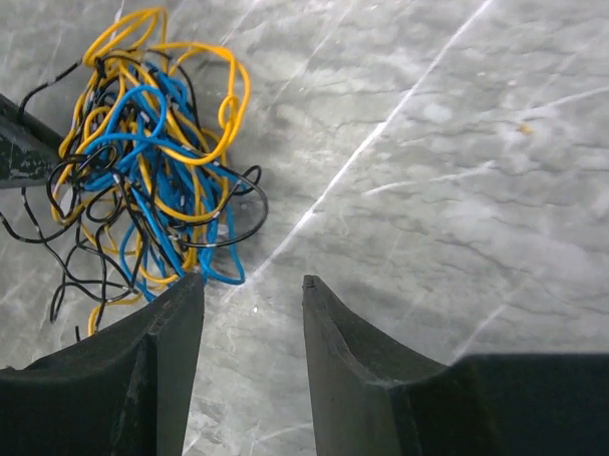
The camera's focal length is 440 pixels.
- I wonder if the point at column 322, row 344 is further away from the camera than the point at column 426, row 336. True or false?
- False
- how far between the point at column 88, row 382 and the point at column 597, row 385
- 5.5 cm
- Tell me how far it is between the point at column 174, row 288 and the point at column 322, row 344.
- 5.4 cm
- Estimate the distance that separates the point at column 74, row 43 and the point at column 197, row 327.
- 16.6 cm
- Could you estimate how far the point at column 88, row 382 is from the camera?
- 5.4 cm
- what depth is the point at column 197, row 327 at
- 13.1 cm
- depth check: the point at column 597, row 385 vs the point at column 174, row 288, which is farther
- The point at column 174, row 288
